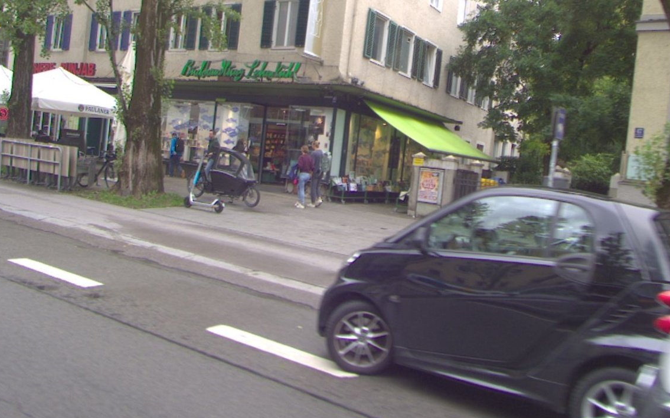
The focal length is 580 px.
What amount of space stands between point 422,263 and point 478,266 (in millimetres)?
409

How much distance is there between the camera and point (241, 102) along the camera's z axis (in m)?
20.6

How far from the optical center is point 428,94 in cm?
2424

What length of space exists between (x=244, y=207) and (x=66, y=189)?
4.26 meters

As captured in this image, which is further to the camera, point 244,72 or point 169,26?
point 244,72

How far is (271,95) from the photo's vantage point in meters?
20.0

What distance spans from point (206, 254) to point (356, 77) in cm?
1237

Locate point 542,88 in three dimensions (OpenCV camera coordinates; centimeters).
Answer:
(790, -441, 2163)

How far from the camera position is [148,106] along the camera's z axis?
13807mm

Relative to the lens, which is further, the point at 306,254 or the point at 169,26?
the point at 169,26

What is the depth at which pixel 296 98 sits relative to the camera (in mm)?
18979

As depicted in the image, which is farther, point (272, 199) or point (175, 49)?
point (175, 49)

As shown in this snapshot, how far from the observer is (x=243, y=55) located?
20864mm

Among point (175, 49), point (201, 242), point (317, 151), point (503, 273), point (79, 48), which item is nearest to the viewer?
point (503, 273)

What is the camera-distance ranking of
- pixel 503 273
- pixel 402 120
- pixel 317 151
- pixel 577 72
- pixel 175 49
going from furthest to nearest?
pixel 175 49
pixel 577 72
pixel 402 120
pixel 317 151
pixel 503 273

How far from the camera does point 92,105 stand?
1934cm

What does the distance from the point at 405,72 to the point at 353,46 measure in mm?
4345

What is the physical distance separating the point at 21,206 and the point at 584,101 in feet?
53.0

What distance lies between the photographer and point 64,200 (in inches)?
501

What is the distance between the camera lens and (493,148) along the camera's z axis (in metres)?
31.6

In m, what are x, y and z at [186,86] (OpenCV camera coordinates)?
(-5.77, -4.59, 22.64)

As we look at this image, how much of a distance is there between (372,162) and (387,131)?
63.6 inches

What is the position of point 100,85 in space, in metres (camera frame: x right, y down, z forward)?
(-9.62, -4.91, 24.02)
